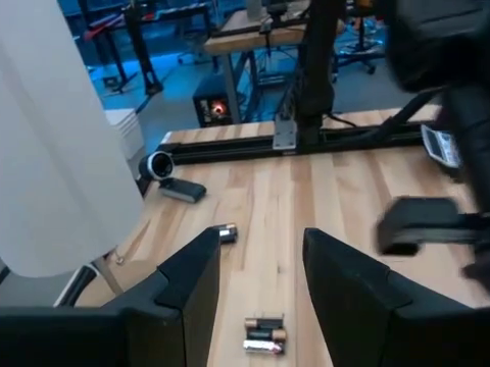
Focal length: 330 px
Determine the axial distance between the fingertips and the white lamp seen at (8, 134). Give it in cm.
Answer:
About 15 cm
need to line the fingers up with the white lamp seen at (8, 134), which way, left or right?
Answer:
Left
